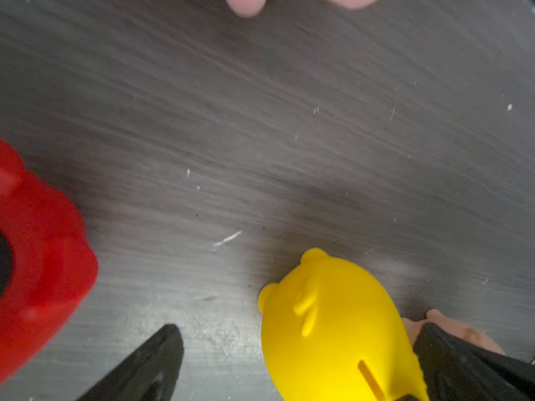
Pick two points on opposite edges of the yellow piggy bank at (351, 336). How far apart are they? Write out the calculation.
True size: about 8.8 cm
Opposite edges: (269, 372), (399, 317)
Size in the image = sqrt((399 - 269)^2 + (372 - 317)^2) = 141 px
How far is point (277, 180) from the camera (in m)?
0.21
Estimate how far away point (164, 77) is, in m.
0.17
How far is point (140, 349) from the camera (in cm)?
7.8
